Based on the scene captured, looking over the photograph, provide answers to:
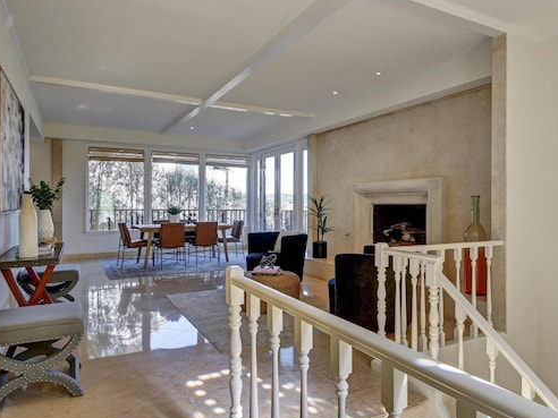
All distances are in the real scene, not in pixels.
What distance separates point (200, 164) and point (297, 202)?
3125 mm

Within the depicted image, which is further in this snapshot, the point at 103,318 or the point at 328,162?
the point at 328,162

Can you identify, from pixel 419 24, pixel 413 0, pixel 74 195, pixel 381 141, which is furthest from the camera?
pixel 74 195

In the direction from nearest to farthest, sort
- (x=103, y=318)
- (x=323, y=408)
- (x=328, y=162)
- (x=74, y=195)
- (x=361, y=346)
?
1. (x=361, y=346)
2. (x=323, y=408)
3. (x=103, y=318)
4. (x=328, y=162)
5. (x=74, y=195)

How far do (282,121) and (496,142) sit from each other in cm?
469

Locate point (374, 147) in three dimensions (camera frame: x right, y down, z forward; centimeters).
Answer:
(139, -88, 562)

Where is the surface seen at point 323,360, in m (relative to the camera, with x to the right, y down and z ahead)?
(0.34, 1.16, 2.97)

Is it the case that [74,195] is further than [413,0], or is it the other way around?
[74,195]

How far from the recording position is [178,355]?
309cm

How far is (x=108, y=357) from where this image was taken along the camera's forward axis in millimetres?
3074

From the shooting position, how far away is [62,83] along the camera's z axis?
498 centimetres

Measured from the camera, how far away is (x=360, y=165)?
19.4 feet

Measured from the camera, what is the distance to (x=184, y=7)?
3.12 meters

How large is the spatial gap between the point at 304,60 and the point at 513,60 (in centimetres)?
198

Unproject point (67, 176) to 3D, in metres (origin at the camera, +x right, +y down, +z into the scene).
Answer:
(-4.31, -0.67, 8.29)

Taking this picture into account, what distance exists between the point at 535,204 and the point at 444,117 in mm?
1541

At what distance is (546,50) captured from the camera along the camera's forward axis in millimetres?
3402

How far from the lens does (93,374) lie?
277 cm

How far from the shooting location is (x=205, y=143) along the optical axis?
30.3 feet

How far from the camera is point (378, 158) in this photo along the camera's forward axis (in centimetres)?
555

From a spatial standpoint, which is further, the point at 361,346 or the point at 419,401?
the point at 419,401

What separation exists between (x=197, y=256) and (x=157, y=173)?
2.13 meters

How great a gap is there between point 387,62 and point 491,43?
1.04m
